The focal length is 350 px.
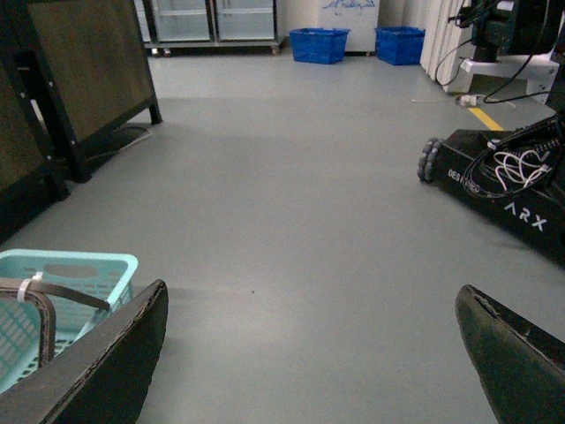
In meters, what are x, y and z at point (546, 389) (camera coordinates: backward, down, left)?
(-0.070, 0.035, -0.053)

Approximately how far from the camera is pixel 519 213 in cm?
88.7

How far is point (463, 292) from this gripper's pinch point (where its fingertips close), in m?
0.04

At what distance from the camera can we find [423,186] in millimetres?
1235

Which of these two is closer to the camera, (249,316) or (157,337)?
(157,337)

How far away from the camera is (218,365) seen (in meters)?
0.68

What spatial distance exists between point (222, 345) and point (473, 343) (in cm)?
68.8

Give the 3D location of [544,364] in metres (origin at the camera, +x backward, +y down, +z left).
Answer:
(-0.070, 0.030, -0.052)

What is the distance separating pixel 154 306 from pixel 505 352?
0.08 meters

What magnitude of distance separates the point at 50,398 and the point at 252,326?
28.46 inches

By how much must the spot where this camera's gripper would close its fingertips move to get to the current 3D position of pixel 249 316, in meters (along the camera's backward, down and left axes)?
(-0.673, 0.198, 0.081)

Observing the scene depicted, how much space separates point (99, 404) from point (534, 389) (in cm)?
8.9

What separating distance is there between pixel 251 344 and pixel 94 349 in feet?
2.26

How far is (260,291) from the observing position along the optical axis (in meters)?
0.83

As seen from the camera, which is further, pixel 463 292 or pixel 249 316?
pixel 249 316

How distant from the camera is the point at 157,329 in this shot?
3.57 inches

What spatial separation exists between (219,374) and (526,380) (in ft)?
2.20

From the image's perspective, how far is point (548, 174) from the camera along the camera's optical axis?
84.0cm

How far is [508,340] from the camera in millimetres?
79

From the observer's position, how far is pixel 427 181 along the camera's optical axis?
123.0cm

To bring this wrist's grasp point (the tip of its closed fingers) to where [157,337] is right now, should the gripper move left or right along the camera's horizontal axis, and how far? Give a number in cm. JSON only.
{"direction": "left", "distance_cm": 4.0}

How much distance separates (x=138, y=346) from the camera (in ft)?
0.27

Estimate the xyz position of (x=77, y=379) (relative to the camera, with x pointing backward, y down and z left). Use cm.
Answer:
(-6.3, 2.9, 3.7)
